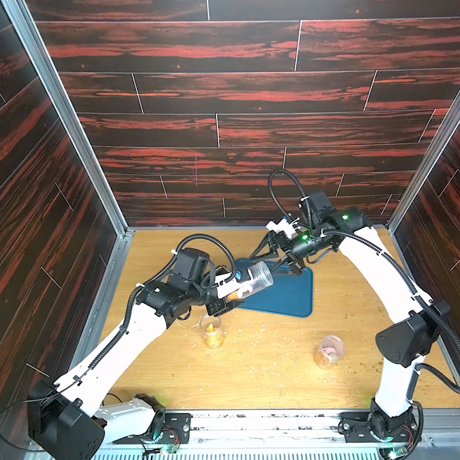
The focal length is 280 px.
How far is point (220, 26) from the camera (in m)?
0.694
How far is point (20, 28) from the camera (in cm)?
69.2
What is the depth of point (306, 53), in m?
0.739
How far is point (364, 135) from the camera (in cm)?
92.2
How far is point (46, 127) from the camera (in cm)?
80.3
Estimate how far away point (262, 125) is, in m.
0.889
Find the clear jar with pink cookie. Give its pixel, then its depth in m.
(331, 352), 0.837 m
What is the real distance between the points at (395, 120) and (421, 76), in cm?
12.5
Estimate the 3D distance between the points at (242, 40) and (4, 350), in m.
0.947
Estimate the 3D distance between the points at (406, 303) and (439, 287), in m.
0.626
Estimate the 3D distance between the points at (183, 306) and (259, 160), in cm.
63.7
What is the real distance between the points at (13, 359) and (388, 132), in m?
1.242
